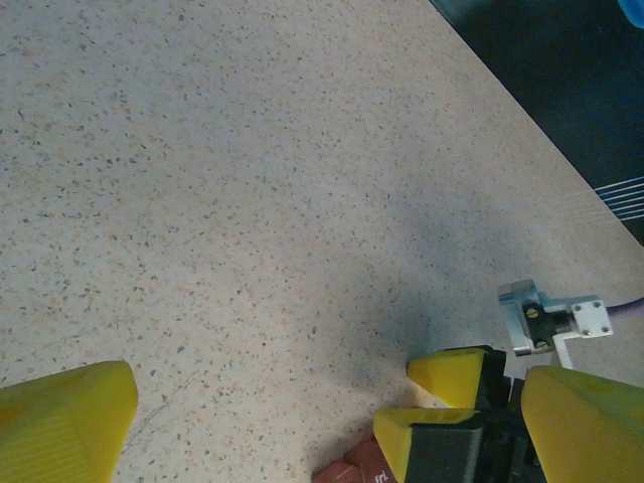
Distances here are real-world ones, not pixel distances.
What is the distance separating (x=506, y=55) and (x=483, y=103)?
7.1 cm

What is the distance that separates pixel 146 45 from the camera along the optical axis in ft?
0.81

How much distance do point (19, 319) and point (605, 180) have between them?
2.542 feet

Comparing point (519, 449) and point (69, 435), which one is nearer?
point (69, 435)

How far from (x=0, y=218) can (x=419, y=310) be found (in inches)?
11.94

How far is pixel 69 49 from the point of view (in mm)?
219

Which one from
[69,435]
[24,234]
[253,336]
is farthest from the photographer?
[253,336]

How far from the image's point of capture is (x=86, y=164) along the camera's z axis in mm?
214

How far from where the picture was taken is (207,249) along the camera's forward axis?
0.25m

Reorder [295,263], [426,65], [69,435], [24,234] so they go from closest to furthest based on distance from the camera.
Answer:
[69,435] < [24,234] < [295,263] < [426,65]

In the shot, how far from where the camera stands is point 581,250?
592mm

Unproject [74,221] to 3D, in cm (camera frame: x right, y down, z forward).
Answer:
(-13.1, -1.0, 20.6)

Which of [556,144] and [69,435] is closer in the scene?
[69,435]

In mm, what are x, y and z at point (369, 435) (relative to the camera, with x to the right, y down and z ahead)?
(36, 148, 297)

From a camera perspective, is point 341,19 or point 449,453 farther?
point 341,19

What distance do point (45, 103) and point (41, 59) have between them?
0.03 meters

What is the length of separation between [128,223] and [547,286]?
0.50 meters

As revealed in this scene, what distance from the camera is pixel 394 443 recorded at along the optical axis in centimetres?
22.6

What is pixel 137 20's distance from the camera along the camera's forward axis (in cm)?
24.5

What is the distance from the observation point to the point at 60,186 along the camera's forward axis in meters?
0.20

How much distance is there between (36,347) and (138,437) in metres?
0.07

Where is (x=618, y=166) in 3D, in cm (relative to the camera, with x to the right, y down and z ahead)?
(46.4, -11.7, 60.7)

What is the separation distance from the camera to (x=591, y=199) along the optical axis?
2.137 feet
